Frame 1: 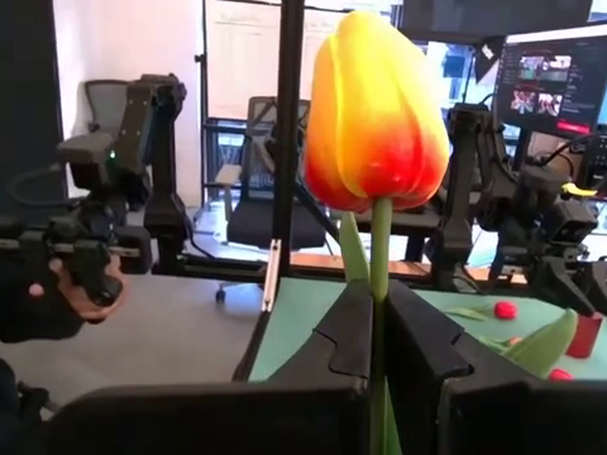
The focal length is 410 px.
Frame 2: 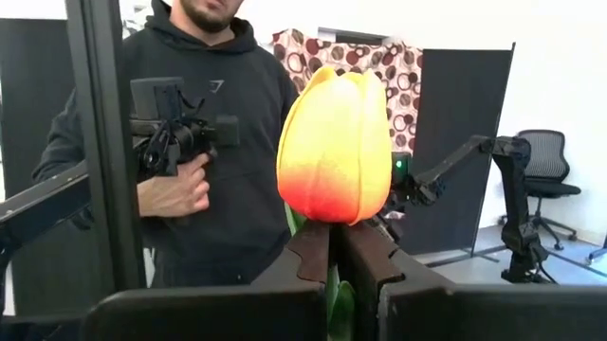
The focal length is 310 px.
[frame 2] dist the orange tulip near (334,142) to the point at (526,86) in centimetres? approximately 395.2 centimeters
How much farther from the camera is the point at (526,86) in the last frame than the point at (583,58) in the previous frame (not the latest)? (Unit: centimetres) 212.7 centimeters
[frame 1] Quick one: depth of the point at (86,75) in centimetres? approximately 351.5 centimeters
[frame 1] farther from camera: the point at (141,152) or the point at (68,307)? the point at (141,152)
